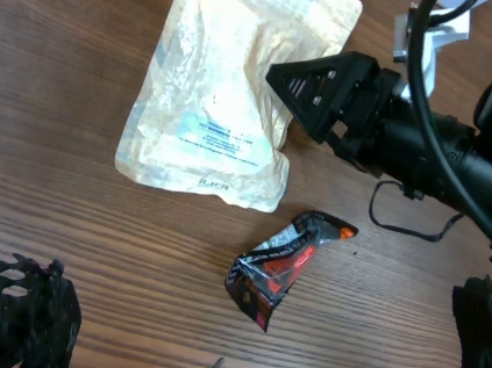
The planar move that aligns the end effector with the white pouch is 0.9 cm left and 4.7 cm up.
